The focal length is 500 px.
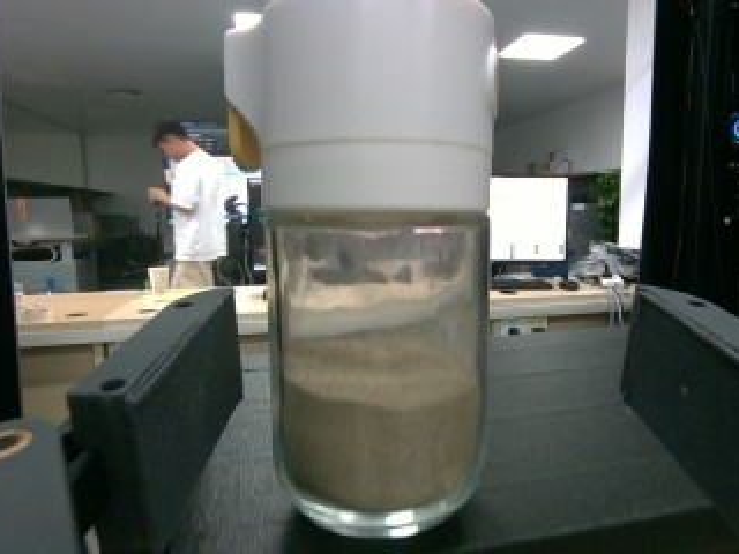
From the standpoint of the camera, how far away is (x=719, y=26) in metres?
1.069

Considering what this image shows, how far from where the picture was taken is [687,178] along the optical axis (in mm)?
1150

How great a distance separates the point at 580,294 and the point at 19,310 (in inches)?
61.85

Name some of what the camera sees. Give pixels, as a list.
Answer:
- jar [377,278]

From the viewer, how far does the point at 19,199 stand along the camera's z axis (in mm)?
3561

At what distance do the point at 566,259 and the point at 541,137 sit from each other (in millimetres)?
3457

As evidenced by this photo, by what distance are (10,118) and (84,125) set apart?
545mm

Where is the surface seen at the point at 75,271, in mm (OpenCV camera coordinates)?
(-2035, -39, 3554)

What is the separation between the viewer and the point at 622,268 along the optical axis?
1.601 meters

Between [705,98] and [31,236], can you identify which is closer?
[705,98]

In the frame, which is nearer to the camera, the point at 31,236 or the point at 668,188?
the point at 668,188

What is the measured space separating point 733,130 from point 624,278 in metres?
0.628

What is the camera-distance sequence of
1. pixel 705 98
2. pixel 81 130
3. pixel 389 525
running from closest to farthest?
pixel 389 525 → pixel 705 98 → pixel 81 130

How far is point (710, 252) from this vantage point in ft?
3.674

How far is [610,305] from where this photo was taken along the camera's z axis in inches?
56.27

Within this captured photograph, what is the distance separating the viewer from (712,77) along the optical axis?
1.081 meters

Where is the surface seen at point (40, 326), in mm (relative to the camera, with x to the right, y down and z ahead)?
(-782, 119, 1224)

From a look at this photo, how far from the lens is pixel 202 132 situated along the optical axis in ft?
11.649
